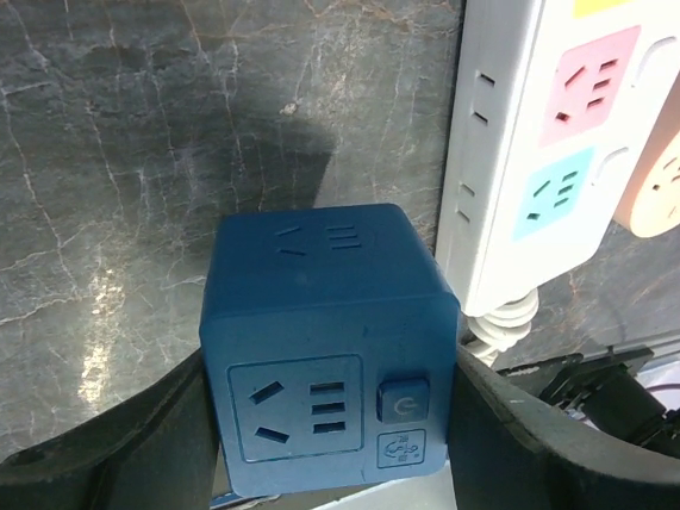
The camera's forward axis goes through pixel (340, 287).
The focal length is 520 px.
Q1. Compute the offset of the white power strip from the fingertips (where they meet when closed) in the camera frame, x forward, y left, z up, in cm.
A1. (1.6, -7.0, 6.9)

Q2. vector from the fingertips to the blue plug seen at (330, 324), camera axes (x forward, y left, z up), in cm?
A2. (-3.8, 0.0, 1.1)

